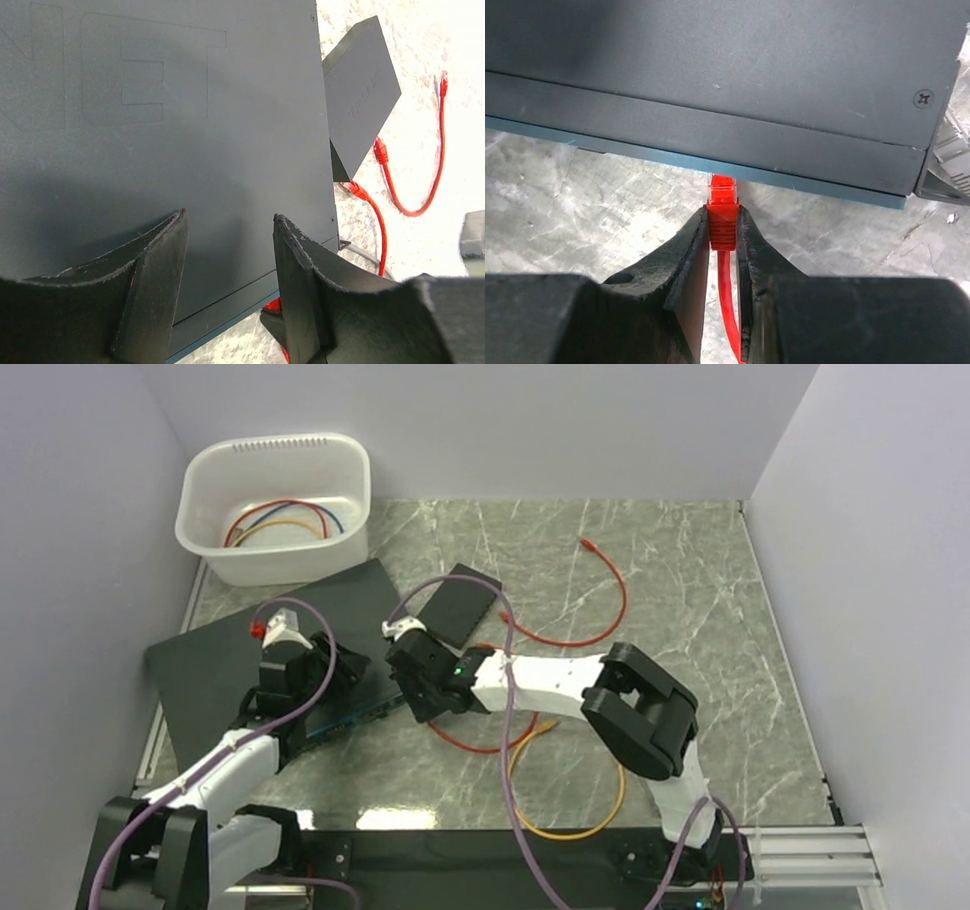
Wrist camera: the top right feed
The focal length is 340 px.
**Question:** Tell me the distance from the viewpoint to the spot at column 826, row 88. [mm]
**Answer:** 101 mm.

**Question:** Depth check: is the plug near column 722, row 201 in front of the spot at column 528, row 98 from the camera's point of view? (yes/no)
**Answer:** No.

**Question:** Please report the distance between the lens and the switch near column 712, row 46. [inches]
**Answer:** 4.0 in.

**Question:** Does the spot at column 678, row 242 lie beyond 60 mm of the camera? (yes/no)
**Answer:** Yes.

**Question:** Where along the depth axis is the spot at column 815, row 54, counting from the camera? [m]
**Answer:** 0.098 m.

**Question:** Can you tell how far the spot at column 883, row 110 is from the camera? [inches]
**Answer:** 3.9 in.

